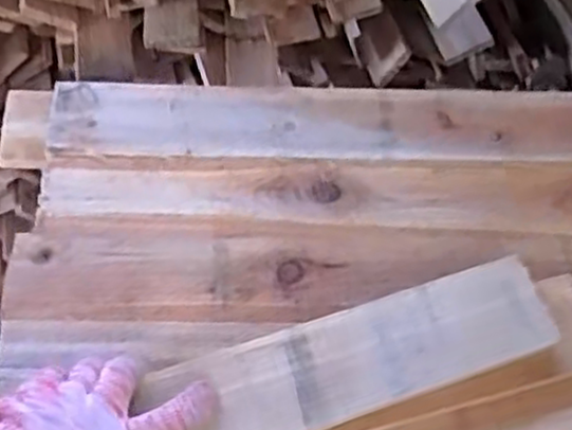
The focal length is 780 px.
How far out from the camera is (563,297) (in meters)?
0.602

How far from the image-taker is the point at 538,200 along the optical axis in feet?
2.154

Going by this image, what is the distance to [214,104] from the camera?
0.679 m

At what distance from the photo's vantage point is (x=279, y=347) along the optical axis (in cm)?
56.1

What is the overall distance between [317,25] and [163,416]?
0.717m

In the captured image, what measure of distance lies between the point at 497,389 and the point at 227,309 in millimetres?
208

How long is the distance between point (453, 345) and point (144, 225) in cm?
26.0

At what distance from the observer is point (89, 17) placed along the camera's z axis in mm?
993

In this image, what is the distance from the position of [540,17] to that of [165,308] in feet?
2.923

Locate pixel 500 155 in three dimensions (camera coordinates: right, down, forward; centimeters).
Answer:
(18.5, -5.2, 67.7)

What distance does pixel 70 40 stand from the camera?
1032mm

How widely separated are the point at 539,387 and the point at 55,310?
0.366 m

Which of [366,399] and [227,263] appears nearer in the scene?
[366,399]

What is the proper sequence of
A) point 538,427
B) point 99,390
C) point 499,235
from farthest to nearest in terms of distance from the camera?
1. point 499,235
2. point 538,427
3. point 99,390

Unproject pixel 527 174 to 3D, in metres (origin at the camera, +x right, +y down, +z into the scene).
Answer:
(0.205, -0.035, 0.669)

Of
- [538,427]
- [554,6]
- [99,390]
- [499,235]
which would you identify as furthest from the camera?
[554,6]

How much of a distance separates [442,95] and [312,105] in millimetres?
117

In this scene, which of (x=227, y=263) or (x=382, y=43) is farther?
(x=382, y=43)

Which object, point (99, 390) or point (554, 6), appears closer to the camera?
point (99, 390)

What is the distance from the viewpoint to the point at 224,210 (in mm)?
644

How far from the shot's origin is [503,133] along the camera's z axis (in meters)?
0.685

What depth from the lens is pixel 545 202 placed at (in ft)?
2.153

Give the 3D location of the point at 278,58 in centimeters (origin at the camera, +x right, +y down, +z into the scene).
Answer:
(-1.1, -22.1, 110.3)
